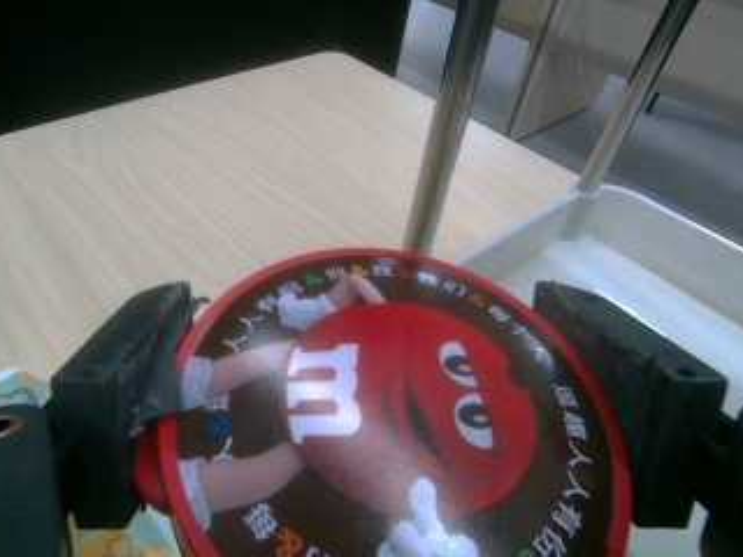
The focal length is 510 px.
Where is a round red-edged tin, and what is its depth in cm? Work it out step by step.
Pixel: (407, 425)
Edge pixels: (210, 402), (604, 402)
Apparent span = 604 - 210 = 394 px
Physical span: about 6.0 cm
Depth = focal length * physical span / apparent span = 510 * 6.0 / 394 = 7.8 cm
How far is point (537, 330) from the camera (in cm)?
8.6
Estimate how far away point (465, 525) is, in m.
0.065
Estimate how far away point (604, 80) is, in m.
1.699
